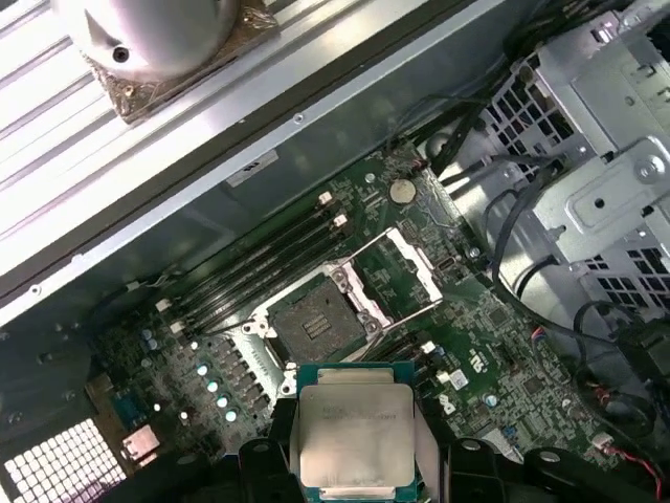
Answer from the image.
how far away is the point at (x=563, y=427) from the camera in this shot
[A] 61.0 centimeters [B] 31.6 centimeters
B

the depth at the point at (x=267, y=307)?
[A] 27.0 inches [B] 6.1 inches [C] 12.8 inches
C

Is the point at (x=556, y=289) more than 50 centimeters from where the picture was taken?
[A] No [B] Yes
A

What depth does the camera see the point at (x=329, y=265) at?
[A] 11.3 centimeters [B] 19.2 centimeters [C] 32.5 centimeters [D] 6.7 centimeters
C

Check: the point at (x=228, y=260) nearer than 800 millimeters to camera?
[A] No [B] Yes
B

